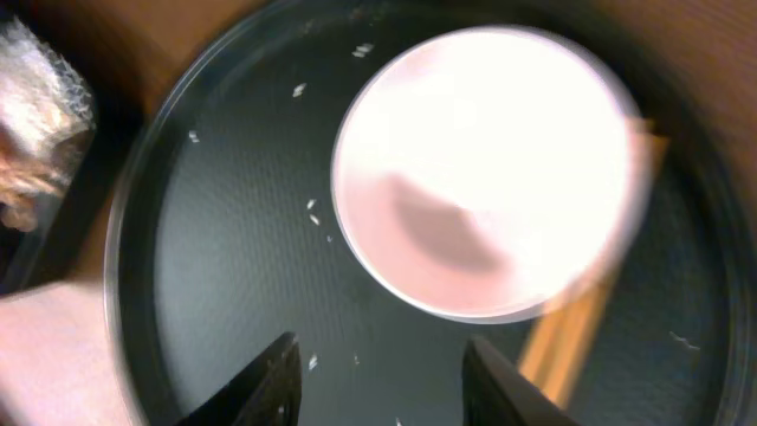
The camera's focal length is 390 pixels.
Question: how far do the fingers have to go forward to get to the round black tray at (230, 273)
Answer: That'd be 0.141 m.

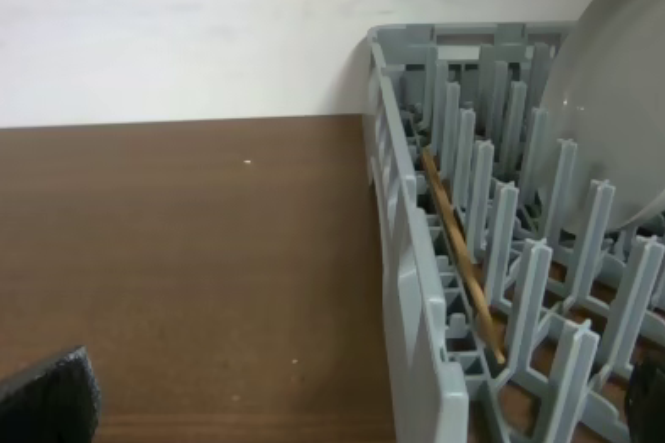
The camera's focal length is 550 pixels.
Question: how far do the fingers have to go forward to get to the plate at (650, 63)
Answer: That'd be 0.281 m.

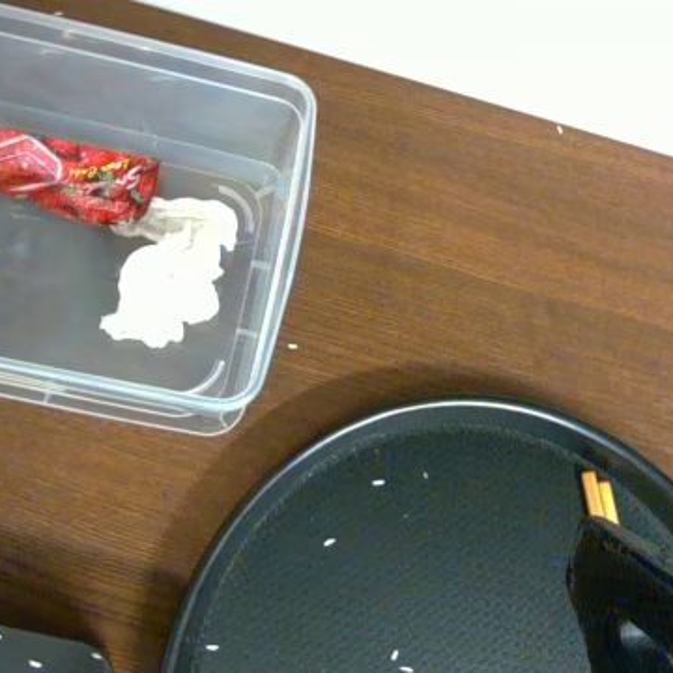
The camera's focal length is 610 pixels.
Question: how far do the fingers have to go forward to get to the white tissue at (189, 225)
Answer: That'd be 0.294 m.

